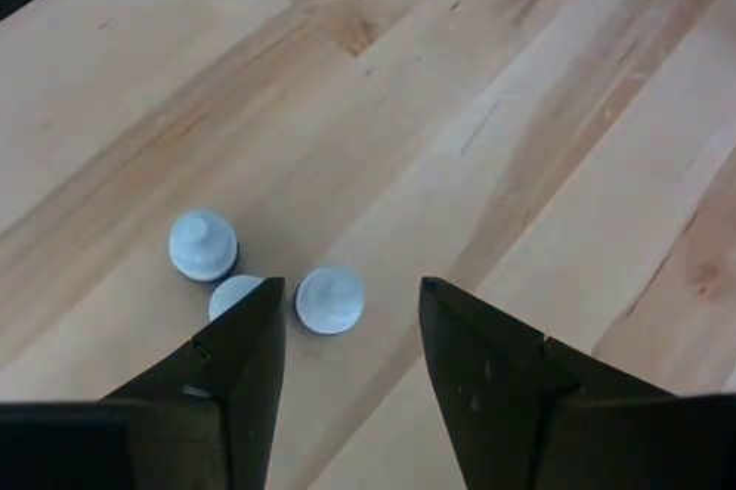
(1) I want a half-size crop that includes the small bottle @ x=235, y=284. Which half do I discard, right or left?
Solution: right
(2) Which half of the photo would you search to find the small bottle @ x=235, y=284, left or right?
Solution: left
